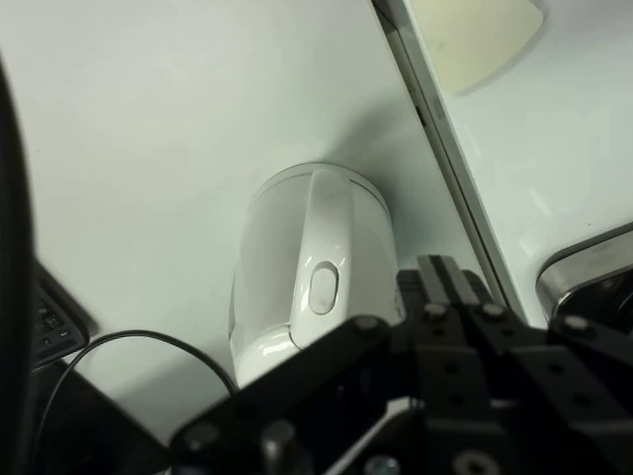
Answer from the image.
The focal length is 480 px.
Of the surface at 390,122 and the surface at 188,399, the one nearer the lens is the surface at 390,122.
The distance between the camera and the surface at 144,105 comes out to 48.1 centimeters.
A straight line from the surface at 144,105 to the surface at 561,96 would be 37.1 centimeters long.
Comparing the surface at 59,396 and the surface at 561,96, the more distant object is the surface at 59,396.
The camera is separated from the surface at 57,408 by 67.1 centimeters.
Relative to the camera, the surface at 193,386 sits at a depth of 67.3 centimeters.
Measured point to point, the surface at 59,396 and the surface at 193,386 are 17.3 centimeters apart.
